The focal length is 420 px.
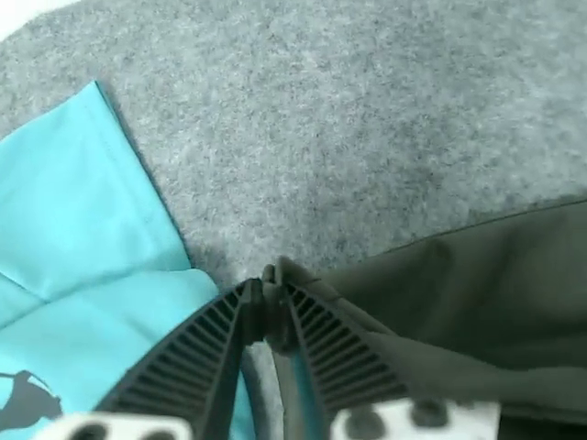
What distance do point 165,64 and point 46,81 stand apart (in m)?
0.06

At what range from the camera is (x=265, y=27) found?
17.7cm

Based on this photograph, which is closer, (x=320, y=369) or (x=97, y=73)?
(x=320, y=369)

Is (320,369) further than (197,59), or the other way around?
(197,59)

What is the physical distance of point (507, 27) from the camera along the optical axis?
0.15 meters

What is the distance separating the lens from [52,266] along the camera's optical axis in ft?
0.60

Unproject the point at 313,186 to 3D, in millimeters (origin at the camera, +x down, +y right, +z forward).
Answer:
(-12, 11, 168)

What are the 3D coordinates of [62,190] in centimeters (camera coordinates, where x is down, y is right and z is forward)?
(-1.2, -9.8, 18.6)

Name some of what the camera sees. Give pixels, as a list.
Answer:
- olive cloth (477,293)

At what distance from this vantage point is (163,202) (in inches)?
7.10

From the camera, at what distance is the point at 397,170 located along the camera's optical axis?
0.16m

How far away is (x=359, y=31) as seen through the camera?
16.8 cm

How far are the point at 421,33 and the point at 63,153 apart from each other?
0.16 metres

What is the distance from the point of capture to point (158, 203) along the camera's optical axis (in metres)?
0.18

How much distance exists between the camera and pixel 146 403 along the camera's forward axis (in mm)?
82

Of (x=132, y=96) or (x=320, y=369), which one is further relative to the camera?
(x=132, y=96)

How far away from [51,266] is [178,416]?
133mm

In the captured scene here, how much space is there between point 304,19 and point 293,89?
2.9 cm
